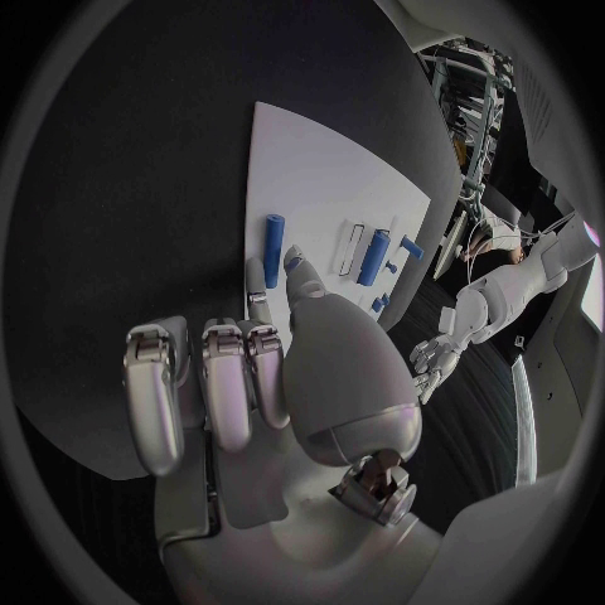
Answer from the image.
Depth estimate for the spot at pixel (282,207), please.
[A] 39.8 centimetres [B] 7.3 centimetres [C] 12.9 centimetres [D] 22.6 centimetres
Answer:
[C]
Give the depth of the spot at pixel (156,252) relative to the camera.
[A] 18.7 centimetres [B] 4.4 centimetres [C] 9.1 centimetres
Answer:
[C]
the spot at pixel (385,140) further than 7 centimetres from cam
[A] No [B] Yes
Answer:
[B]
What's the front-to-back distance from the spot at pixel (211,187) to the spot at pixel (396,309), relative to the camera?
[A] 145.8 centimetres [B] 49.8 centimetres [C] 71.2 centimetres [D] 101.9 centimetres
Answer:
[B]
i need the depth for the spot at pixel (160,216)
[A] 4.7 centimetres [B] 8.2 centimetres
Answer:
[B]
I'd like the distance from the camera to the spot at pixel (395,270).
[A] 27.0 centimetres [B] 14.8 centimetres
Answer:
[A]
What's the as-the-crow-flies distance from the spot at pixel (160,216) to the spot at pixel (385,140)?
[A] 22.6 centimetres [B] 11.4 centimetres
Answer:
[A]
